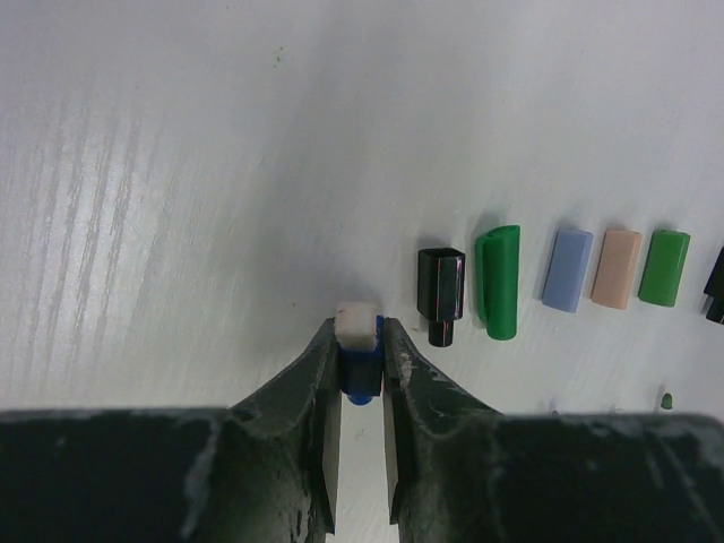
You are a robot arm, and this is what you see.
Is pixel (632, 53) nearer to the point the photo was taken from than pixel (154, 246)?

No

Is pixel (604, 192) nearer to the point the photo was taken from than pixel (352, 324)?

No

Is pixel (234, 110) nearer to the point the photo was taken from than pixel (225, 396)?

Yes

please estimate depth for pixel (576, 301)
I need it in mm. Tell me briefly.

Pixel (576, 301) has a depth from the camera of 165 mm.

